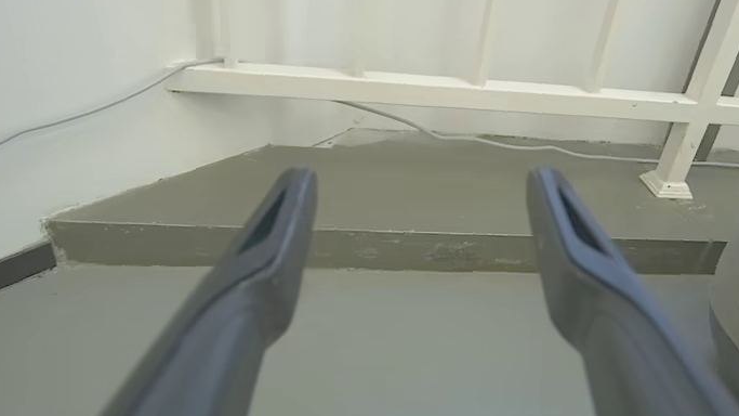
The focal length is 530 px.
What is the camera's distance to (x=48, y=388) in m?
0.64

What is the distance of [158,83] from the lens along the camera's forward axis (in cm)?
76.5

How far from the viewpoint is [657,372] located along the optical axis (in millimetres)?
67

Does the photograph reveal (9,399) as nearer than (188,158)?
Yes

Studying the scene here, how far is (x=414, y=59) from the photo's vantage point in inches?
40.44

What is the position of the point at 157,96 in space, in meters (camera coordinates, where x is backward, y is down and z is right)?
(-0.774, -0.163, -0.310)

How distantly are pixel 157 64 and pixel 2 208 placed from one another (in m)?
0.27

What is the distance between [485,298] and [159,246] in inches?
18.89

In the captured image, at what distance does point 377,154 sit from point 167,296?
1.394 feet

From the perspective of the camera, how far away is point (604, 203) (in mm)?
882

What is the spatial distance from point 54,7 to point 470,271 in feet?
2.18

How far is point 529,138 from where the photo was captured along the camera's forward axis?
106.5 centimetres

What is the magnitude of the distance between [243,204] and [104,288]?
0.22m

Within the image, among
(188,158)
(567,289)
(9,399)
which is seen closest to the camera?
(567,289)

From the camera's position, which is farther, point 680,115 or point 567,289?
point 680,115

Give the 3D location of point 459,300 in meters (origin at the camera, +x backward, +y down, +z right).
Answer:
(-0.785, 0.134, 0.131)

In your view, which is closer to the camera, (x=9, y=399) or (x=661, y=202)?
(x=9, y=399)

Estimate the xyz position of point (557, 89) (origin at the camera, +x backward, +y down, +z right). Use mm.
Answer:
(-818, -190, 301)

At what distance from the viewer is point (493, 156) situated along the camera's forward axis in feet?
3.27

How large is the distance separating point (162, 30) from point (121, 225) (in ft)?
0.92

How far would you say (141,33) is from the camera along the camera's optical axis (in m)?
0.71

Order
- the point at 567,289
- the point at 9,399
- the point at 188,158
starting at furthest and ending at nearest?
the point at 188,158 → the point at 9,399 → the point at 567,289

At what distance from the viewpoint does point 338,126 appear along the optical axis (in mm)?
1025
